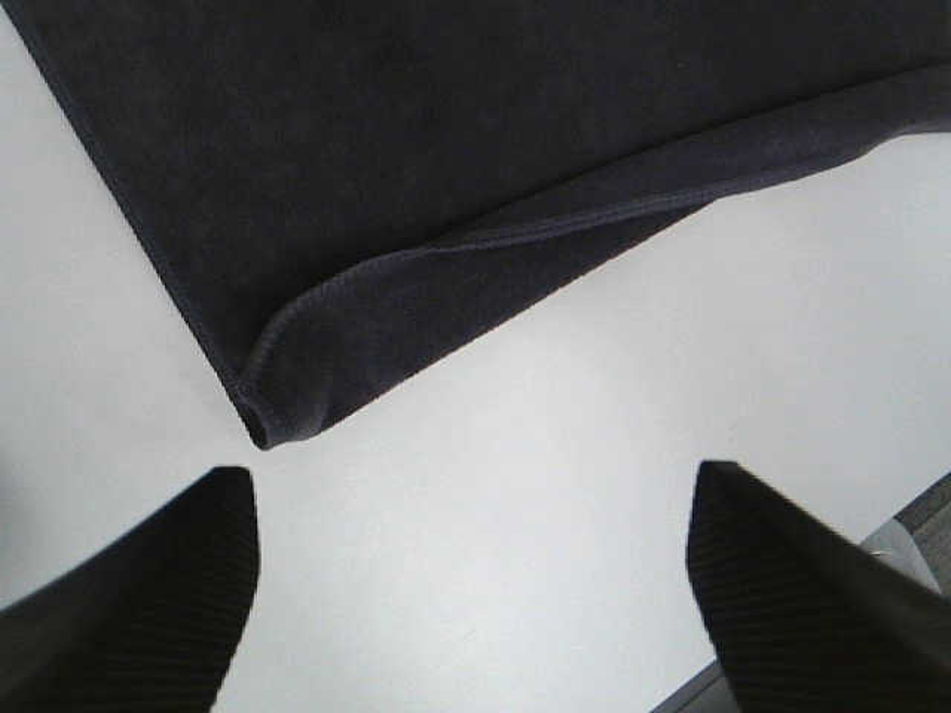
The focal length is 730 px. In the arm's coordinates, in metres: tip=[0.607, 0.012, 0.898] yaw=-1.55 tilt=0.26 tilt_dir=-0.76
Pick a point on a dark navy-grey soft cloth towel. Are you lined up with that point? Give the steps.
Dark navy-grey soft cloth towel: pixel (351, 181)
Where the gripper would land: (384, 332)
Error right in the picture: about -0.012 m
Error up in the picture: about 0.055 m
Picture right, in the arm's axes = (cos(yaw), sin(yaw)) = (cos(-1.55), sin(-1.55)) = (0.021, -1.000)
Picture up, in the arm's axes = (-sin(yaw), cos(yaw)) = (1.000, 0.021)
Move = error right * picture right + error up * picture up = -0.012 * (0.021, -1.000) + 0.055 * (1.000, 0.021) = (0.055, 0.013) m
Target = tip + move = (0.607, 0.012) + (0.055, 0.013) = (0.662, 0.025) m
Distance to move = sqrt(0.055^2 + 0.013^2) = 0.057 m
Lined up (within 0.02 m)? 0.057 >= 0.02, so no
